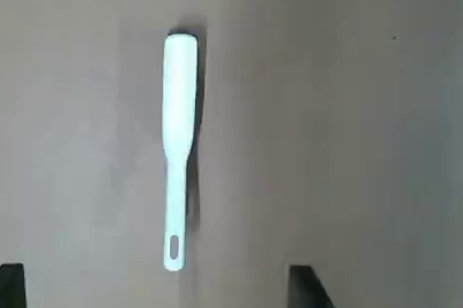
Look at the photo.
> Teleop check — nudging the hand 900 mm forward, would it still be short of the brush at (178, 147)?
no
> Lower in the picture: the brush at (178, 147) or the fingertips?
the fingertips
